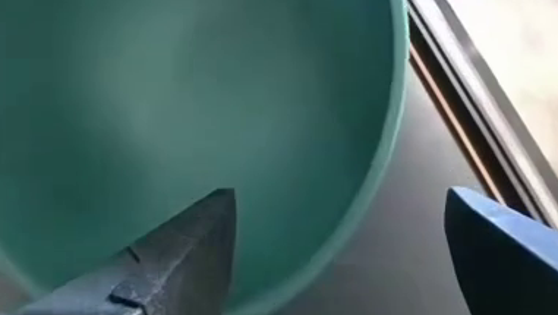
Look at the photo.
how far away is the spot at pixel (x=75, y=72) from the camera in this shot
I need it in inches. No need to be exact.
Maybe 7 in.
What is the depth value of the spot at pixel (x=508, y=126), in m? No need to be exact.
Close to 1.73 m.
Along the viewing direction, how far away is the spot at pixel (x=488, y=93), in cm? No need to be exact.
Approximately 179 cm.
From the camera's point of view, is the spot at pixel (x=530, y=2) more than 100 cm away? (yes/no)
Yes.
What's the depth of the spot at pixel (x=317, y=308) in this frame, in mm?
Roughly 328 mm.
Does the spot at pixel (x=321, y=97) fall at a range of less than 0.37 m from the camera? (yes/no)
Yes.
